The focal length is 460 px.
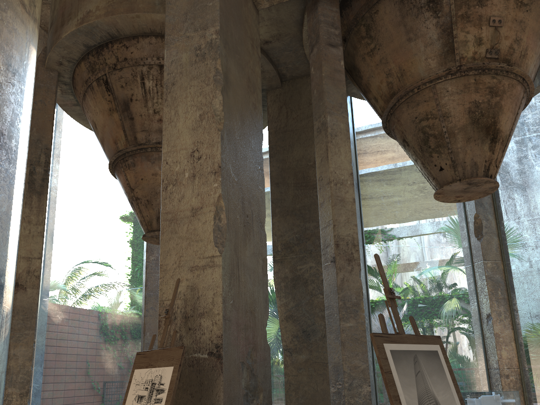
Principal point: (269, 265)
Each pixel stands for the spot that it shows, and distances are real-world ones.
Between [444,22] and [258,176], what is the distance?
10.0 ft

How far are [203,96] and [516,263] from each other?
45050mm

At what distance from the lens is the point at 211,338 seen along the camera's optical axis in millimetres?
3822

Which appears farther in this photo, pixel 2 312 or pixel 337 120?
pixel 2 312

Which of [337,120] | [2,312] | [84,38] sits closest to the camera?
[337,120]

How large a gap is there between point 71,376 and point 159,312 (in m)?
32.2

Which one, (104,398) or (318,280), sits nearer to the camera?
(318,280)

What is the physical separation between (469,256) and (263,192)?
35381mm

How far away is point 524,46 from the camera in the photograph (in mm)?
5751

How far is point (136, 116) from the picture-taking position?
23.6ft

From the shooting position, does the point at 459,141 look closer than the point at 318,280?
Yes

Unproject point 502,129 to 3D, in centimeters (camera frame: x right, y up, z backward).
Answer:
(296, 172, -591)

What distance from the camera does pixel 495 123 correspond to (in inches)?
230

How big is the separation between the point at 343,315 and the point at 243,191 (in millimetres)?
1659

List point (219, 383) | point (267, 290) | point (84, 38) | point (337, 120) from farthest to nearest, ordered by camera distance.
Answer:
point (84, 38) > point (337, 120) > point (267, 290) > point (219, 383)

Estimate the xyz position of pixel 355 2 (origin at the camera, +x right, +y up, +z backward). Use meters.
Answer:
(1.15, 3.53, -6.22)

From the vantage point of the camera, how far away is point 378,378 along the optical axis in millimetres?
36395

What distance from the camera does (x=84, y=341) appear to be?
33931 millimetres

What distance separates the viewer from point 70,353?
3346 cm

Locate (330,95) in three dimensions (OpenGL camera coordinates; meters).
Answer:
(0.72, 2.04, -5.56)

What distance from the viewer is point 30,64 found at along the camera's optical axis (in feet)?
36.5

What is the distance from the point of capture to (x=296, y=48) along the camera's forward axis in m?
7.48

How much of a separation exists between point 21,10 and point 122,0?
5.89m
